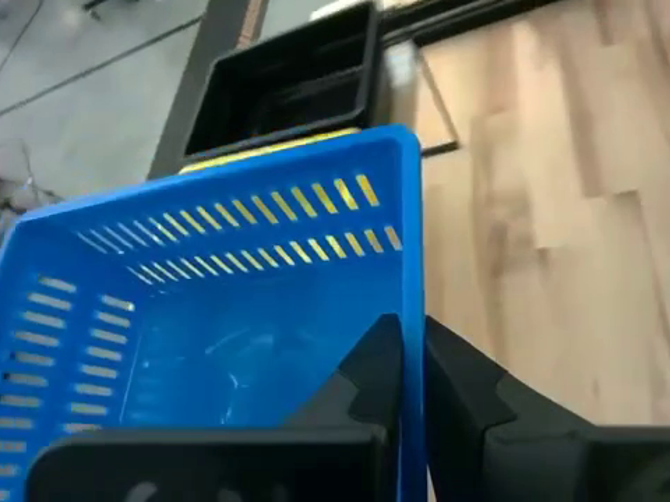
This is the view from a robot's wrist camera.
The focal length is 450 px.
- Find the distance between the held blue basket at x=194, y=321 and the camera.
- 192mm
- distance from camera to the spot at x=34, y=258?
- 175mm
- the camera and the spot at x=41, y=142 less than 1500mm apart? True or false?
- false
